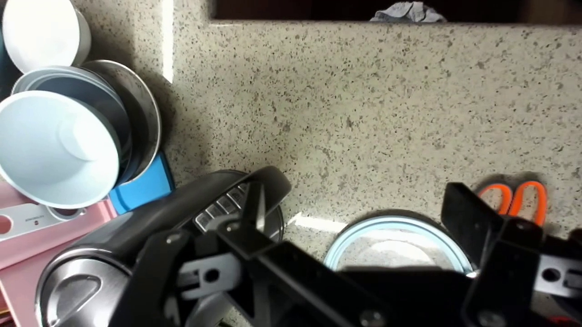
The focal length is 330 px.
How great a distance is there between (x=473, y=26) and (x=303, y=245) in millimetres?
335

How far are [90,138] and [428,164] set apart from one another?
1.459 feet

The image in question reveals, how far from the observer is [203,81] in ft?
1.499

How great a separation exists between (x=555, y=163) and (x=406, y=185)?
15.8 cm

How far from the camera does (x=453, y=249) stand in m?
0.403

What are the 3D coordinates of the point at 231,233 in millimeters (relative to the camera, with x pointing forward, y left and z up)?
(111, 21, -23)

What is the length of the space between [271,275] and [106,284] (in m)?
0.199

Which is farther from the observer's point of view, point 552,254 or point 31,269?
point 31,269

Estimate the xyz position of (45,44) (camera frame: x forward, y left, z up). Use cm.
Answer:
(44.3, 32.9, 15.9)

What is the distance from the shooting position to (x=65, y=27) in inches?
16.99

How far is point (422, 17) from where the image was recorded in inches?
18.02

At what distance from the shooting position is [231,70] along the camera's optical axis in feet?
1.460

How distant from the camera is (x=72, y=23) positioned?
1.405 ft

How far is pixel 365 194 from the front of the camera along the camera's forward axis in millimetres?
426

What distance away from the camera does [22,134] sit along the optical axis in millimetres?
409

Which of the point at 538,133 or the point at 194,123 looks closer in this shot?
the point at 538,133

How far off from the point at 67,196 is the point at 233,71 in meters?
0.268

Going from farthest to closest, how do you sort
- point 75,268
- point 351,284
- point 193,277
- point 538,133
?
point 538,133, point 75,268, point 193,277, point 351,284

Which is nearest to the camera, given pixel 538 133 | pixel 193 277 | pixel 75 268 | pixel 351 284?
pixel 351 284

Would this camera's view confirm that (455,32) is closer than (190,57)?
Yes

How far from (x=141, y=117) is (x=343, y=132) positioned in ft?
0.876

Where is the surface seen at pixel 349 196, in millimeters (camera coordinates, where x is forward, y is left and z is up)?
(431, -73, -42)

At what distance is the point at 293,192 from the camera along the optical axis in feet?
1.473
